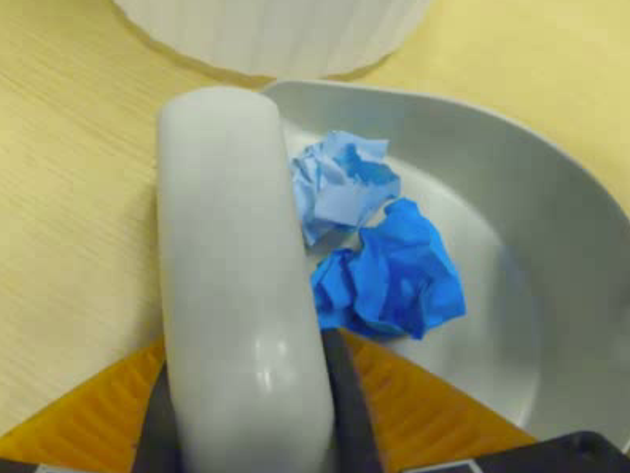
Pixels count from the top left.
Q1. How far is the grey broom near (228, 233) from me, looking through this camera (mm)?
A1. 132 millimetres

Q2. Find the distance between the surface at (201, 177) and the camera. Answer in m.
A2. 0.138 metres

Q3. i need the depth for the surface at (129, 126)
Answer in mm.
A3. 241 millimetres

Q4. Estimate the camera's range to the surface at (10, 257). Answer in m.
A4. 0.201 metres

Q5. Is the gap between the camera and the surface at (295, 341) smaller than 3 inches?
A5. no

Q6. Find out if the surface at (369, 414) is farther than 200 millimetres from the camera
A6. no

